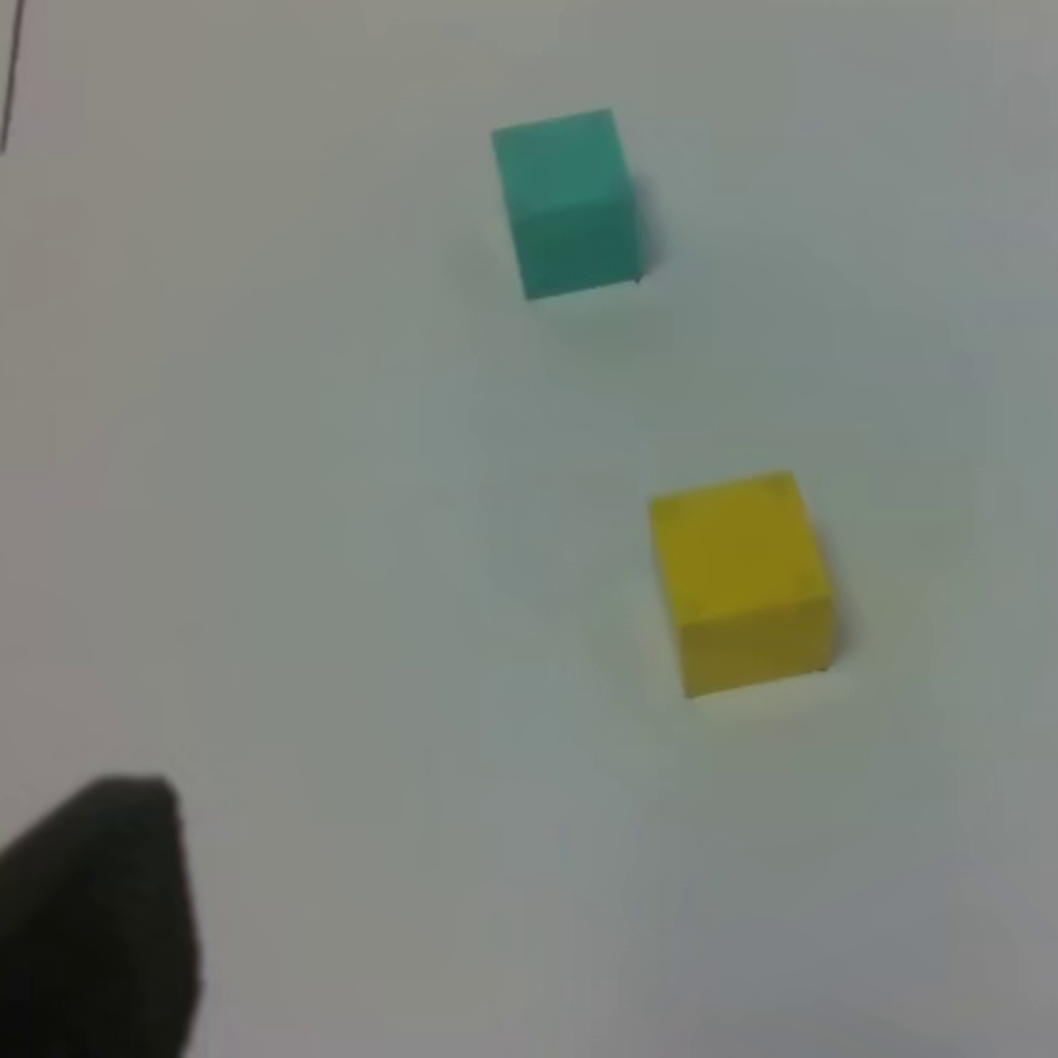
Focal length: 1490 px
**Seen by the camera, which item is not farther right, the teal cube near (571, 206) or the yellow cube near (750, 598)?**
the teal cube

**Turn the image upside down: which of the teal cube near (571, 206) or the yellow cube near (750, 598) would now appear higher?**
the yellow cube

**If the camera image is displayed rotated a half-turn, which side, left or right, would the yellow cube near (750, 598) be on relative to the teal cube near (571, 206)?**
left

